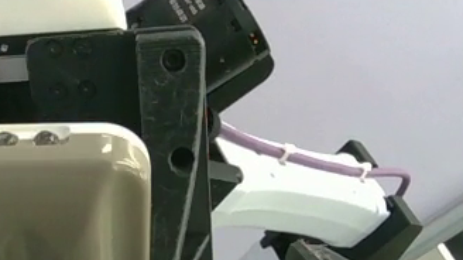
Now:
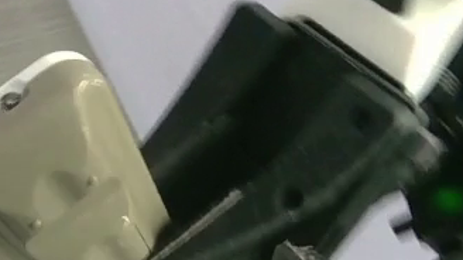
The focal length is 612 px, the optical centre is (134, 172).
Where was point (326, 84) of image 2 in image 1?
moved
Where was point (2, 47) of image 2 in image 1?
out of view
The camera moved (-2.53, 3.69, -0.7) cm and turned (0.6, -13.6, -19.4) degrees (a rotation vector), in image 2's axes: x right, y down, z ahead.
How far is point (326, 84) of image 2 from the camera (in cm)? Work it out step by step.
In image 1: it moved, so can't triangulate
Estimated depth ≈ 20.3 cm
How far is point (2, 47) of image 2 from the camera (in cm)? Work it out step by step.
In image 1: out of view, so can't triangulate
Estimated depth ≈ 74.2 cm
